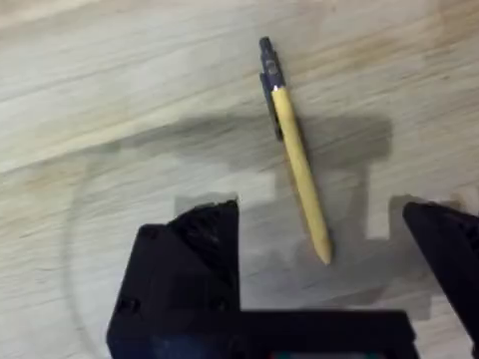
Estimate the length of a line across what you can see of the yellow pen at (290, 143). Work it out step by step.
True span ≈ 14.7 cm
Opposite edges: (260, 39), (326, 263)
Span in pixels = √((326 − 260)² + (263 − 39)²) = 234 px
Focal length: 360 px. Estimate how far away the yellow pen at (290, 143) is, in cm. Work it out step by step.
Distance = focal length × true span ÷ span in pixels = 360 × 14.7 ÷ 234 = 22.6 cm
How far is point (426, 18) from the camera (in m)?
0.23
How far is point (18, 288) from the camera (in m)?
0.24
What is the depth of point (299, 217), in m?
0.23
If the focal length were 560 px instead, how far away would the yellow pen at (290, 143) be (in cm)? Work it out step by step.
Distance = focal length × true span ÷ span in pixels = 560 × 14.7 ÷ 234 = 35.2 cm
